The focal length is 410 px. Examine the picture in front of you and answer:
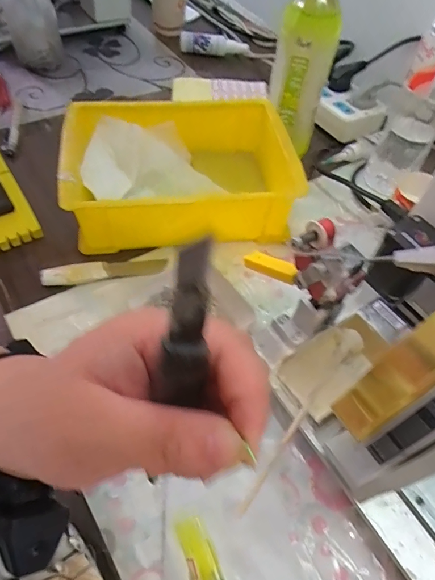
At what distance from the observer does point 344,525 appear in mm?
300

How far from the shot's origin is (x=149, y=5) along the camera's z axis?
0.789 metres

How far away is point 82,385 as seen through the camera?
141 millimetres

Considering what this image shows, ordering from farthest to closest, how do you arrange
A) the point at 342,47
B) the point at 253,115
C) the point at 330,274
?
the point at 342,47
the point at 253,115
the point at 330,274

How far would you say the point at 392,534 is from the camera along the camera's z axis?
11.11 inches

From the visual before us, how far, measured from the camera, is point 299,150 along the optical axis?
0.536 m

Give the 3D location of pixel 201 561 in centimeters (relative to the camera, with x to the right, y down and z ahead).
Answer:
(-1.1, 18.5, 27.8)

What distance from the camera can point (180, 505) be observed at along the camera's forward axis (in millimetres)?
294

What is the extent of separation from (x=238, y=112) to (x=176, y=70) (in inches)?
10.45

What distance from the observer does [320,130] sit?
1.842 ft

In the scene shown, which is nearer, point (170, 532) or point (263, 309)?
point (170, 532)

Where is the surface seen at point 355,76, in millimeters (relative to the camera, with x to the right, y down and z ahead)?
(202, -312, 595)

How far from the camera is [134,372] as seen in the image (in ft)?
0.469

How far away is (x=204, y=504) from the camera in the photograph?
0.294 m

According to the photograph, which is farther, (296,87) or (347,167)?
(347,167)

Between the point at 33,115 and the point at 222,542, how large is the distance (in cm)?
58.6

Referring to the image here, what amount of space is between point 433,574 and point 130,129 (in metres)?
0.512

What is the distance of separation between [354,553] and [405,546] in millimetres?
36

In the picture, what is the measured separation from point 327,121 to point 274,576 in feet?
1.683

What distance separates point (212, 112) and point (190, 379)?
0.436 metres

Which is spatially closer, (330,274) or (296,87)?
(330,274)

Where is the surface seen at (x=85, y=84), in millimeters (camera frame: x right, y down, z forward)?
(-209, -327, 649)

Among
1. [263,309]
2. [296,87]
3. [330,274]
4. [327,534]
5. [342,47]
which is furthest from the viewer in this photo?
[342,47]
